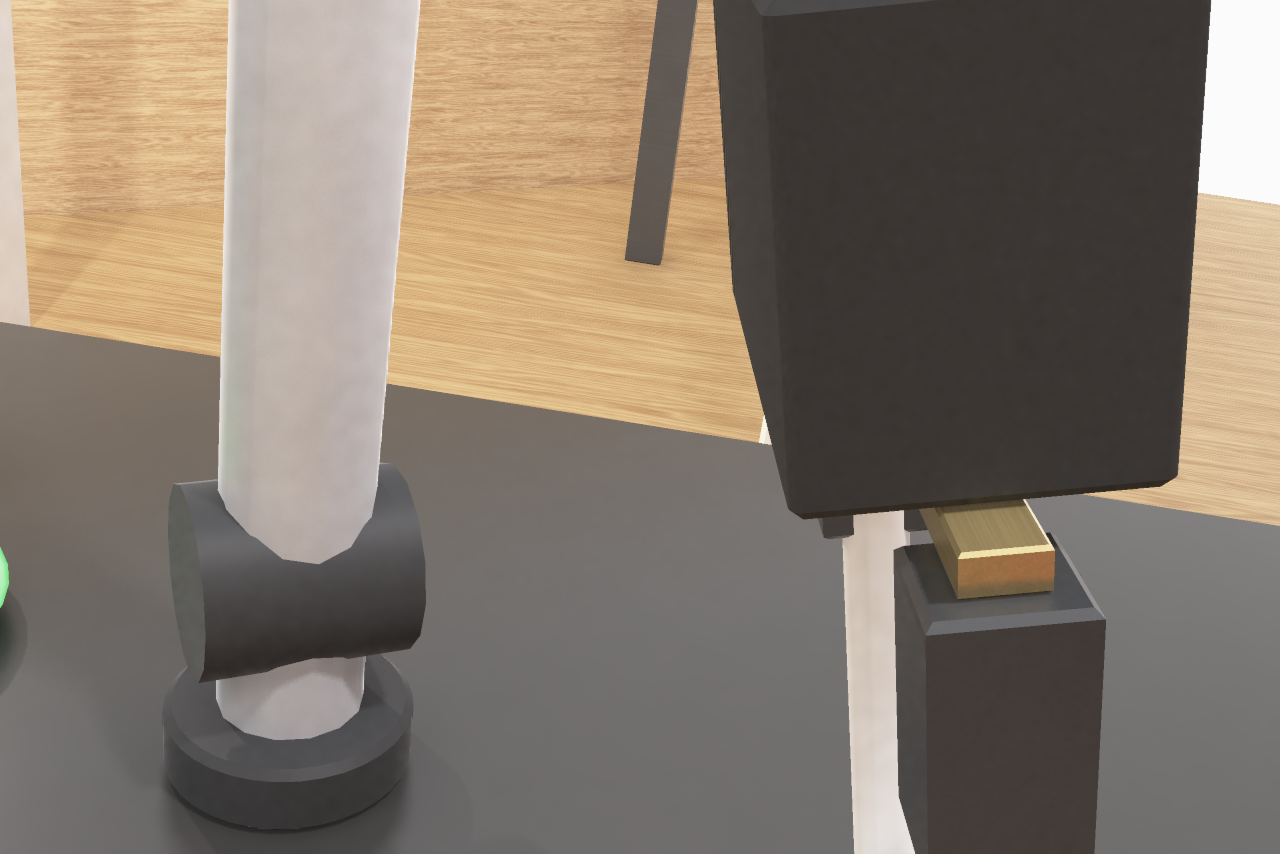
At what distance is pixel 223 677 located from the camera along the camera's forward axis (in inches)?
25.04

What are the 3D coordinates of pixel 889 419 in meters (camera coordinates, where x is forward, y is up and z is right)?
(0.158, 0.001, 0.027)

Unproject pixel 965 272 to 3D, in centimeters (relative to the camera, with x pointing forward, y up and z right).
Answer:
(15.1, 1.6, 3.4)

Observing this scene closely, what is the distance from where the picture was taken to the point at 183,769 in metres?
0.658

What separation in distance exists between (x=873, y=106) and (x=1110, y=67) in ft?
0.078

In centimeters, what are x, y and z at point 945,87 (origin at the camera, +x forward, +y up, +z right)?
(14.3, 3.4, 3.0)

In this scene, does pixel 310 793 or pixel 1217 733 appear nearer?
pixel 310 793

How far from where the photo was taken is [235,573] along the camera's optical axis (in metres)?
0.608

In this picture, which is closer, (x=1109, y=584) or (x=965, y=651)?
(x=965, y=651)

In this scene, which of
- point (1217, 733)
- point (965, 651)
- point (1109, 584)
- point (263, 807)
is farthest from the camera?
point (1109, 584)

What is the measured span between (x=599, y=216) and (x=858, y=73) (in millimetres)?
3836

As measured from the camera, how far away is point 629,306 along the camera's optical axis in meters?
3.343

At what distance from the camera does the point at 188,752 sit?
25.66 inches

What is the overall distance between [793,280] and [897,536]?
10.7 cm

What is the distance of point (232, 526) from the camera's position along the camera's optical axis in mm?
615

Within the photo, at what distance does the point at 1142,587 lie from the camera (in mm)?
968

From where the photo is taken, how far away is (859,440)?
159mm

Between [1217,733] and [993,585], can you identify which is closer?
[993,585]

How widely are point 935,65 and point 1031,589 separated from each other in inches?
2.24

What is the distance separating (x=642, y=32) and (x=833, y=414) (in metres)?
4.070

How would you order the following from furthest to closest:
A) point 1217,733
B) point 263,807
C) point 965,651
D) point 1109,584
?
1. point 1109,584
2. point 1217,733
3. point 263,807
4. point 965,651

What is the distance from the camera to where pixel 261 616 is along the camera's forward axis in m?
0.615

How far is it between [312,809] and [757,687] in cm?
26.6
